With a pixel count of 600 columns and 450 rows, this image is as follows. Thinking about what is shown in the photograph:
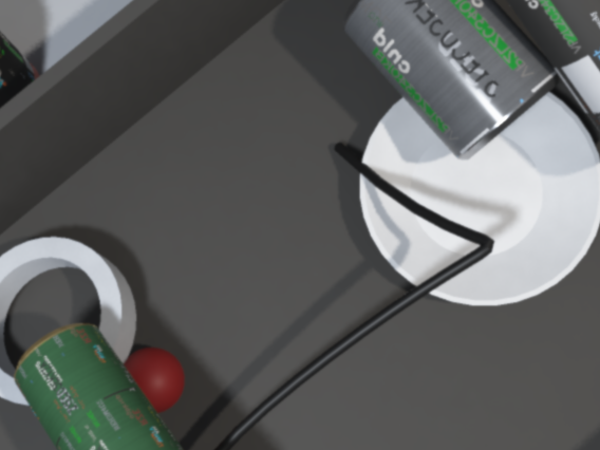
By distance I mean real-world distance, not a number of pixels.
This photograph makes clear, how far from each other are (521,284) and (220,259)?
7.31 inches

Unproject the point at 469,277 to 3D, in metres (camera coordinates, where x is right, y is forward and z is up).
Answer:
(0.103, 0.541, -0.032)

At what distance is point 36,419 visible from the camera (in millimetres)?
549

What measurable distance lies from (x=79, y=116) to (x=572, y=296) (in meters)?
0.317

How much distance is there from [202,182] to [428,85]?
164mm

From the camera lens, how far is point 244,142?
0.576 m

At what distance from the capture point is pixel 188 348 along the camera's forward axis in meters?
0.553

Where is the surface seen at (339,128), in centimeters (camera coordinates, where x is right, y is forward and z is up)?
(2.6, 57.4, 6.3)

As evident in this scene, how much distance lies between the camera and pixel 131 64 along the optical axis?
1.670ft

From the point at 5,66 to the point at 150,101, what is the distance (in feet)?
0.307

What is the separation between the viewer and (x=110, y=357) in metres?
0.468

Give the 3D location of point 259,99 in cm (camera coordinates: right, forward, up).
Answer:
(-2.7, 58.0, 8.2)

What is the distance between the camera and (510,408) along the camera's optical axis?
0.539 m

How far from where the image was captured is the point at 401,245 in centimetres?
54.4

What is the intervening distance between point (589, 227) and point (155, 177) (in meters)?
0.272

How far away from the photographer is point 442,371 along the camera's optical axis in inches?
21.42

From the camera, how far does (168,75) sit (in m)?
0.557
